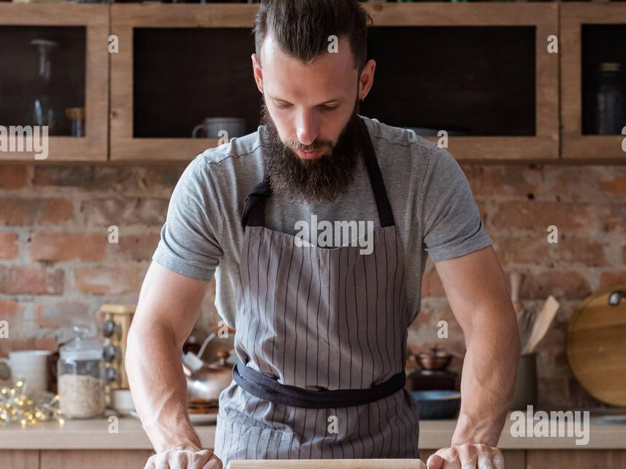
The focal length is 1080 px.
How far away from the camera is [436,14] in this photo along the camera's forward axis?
2.86m

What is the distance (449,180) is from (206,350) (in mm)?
1409

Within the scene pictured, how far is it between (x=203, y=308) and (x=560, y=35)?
1.27 meters

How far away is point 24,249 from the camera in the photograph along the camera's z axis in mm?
3185

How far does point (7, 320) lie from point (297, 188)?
5.24 ft

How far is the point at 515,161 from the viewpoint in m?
2.94

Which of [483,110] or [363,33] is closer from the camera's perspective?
[363,33]

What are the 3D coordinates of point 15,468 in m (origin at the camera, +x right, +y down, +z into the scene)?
(-0.73, 0.57, 2.62)

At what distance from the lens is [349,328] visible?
1.90 meters

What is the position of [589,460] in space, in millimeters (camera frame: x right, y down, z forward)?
(677, 554, 2604)

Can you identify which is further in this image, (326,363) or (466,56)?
(466,56)

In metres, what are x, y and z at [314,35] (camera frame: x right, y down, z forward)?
(0.00, -0.31, 1.71)

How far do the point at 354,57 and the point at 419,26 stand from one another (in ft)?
3.71

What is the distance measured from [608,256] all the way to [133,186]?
55.6 inches

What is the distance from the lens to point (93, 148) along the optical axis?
9.37 ft

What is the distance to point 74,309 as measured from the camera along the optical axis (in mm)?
3181

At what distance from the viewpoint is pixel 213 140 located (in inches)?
113

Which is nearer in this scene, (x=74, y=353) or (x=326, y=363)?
(x=326, y=363)

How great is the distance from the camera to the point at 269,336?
74.5 inches

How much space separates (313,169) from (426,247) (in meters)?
0.27

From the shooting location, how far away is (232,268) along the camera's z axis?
6.41 ft
